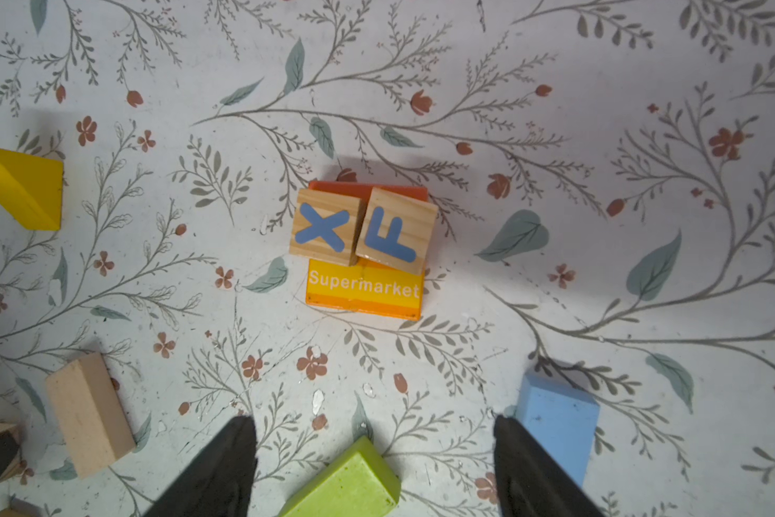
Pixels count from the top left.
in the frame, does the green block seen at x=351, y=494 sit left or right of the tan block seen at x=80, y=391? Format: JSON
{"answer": "right"}
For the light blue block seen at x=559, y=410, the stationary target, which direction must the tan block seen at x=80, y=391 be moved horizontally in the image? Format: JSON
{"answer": "right"}
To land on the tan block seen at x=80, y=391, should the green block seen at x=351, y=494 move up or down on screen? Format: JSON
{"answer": "up"}
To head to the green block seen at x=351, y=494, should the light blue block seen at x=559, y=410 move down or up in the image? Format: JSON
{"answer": "down"}
